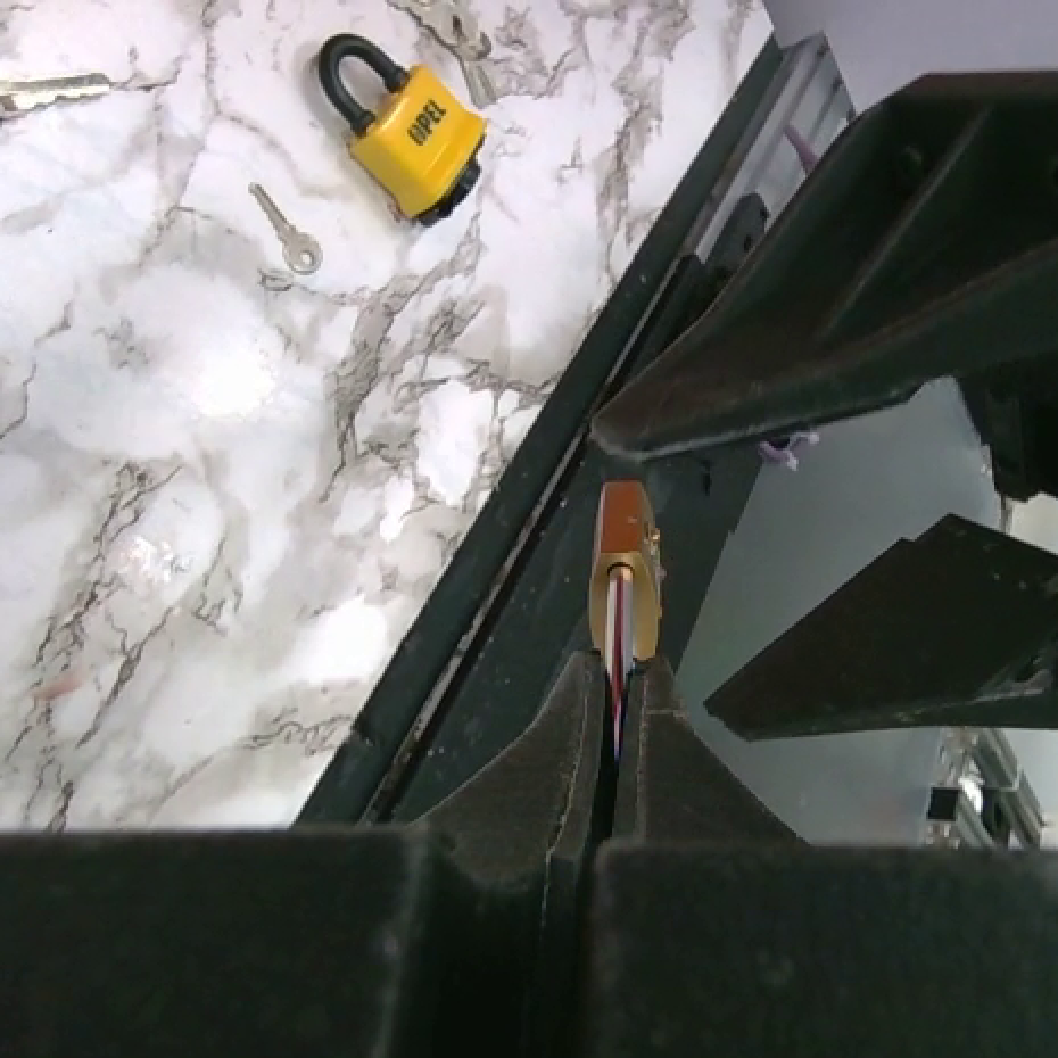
**Question:** is the padlock thinner than 31 mm across
Reply YES or NO.
**Answer:** NO

